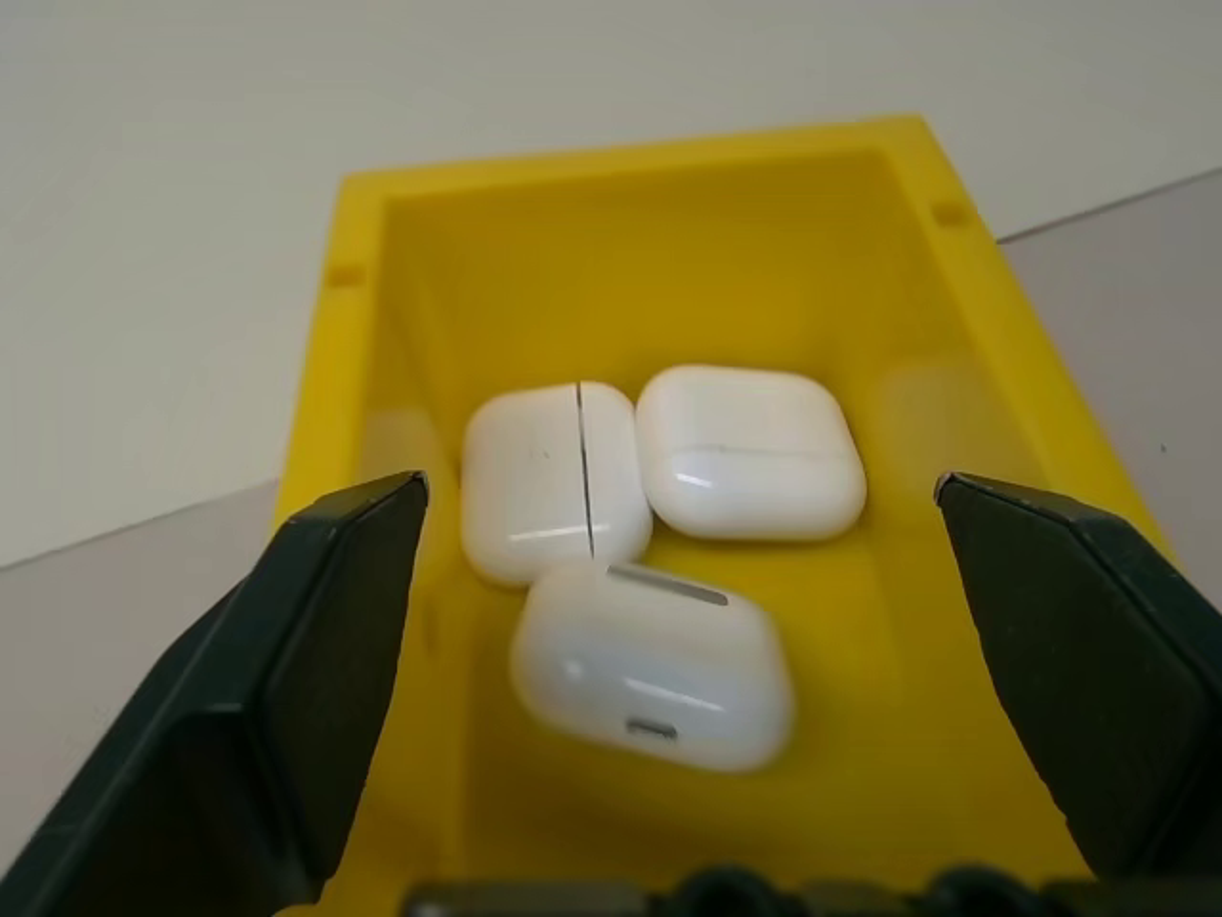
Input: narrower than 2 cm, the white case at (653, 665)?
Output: no
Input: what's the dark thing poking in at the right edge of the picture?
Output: a gripper finger
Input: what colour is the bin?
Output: the bin is yellow.
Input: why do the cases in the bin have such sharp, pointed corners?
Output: they don't, their corners are rounded
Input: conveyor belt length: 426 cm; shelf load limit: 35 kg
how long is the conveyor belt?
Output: 426 cm
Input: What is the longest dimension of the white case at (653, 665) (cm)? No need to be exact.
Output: about 5 cm
